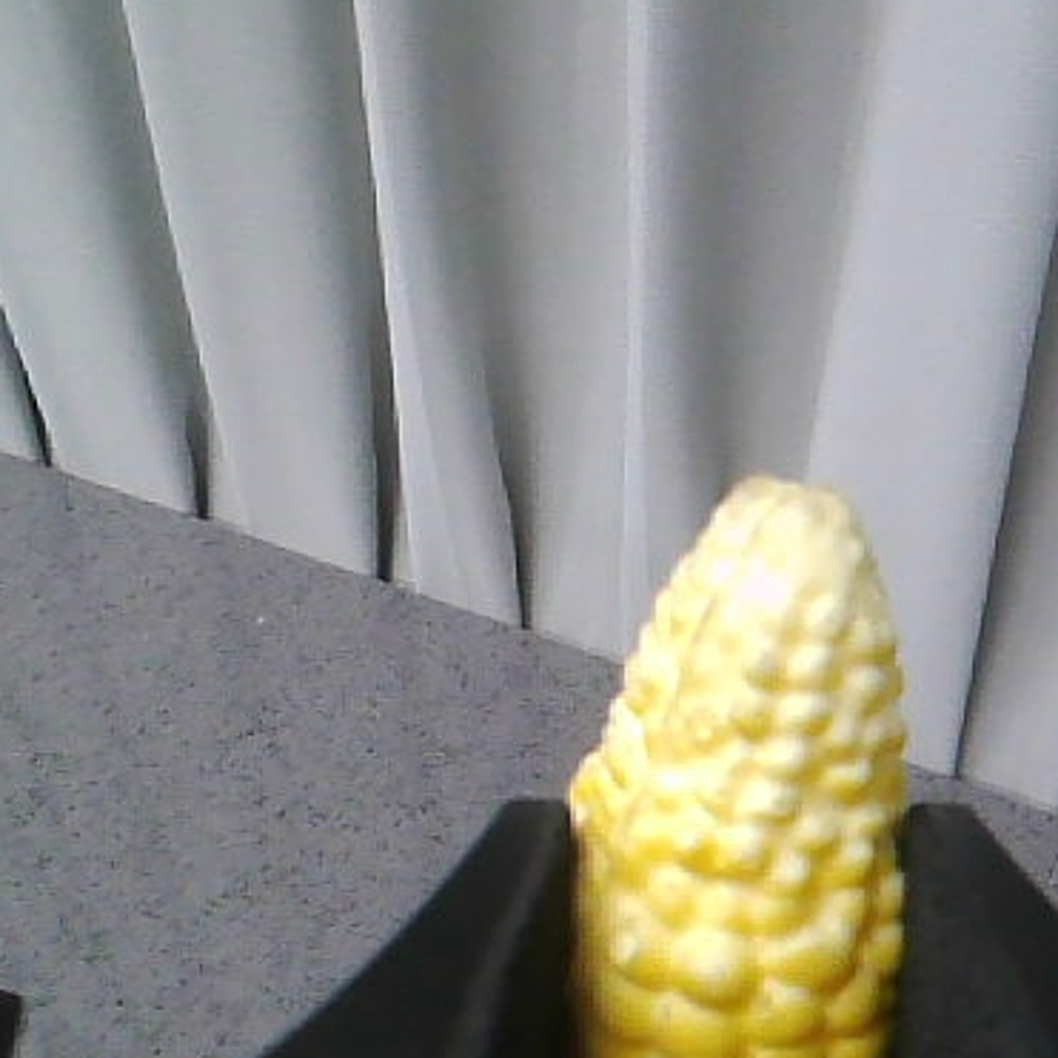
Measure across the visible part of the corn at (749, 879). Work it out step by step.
True size: about 2.3 cm
Opposite edges: (580, 879), (899, 879)
Apparent size = 899 - 580 = 319 px
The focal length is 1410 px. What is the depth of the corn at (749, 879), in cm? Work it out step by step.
Depth = focal length * true size / apparent size = 1410 * 2.3 / 319 = 10.2 cm
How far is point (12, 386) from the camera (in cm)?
88.0
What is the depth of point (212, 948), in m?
0.621
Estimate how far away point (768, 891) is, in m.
0.096
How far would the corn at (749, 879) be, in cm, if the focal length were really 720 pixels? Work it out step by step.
Depth = focal length * true size / apparent size = 720 * 2.3 / 319 = 5.2 cm
